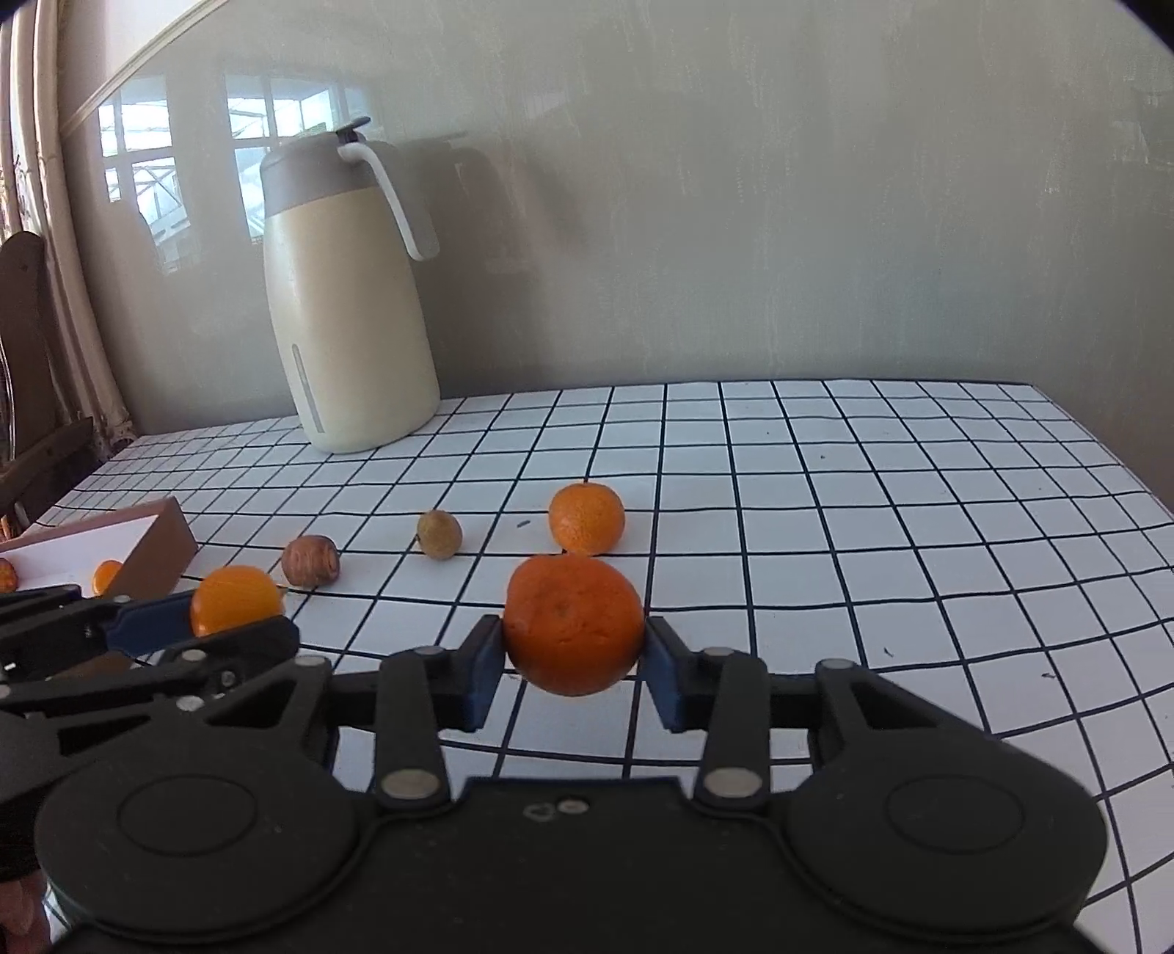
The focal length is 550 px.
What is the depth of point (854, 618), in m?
0.22
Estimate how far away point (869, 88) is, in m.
0.32
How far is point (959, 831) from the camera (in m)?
0.04
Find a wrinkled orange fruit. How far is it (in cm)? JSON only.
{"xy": [230, 597], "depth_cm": 15.8}
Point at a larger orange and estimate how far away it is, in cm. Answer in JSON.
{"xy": [572, 621], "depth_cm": 12.8}
